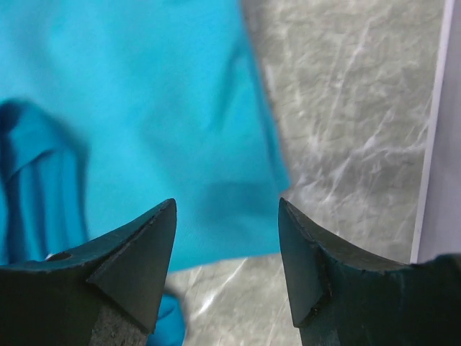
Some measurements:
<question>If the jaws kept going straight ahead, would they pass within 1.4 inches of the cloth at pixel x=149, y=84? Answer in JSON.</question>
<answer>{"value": false}</answer>
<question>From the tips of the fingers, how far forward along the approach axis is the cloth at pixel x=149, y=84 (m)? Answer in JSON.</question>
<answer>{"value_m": 0.068}</answer>
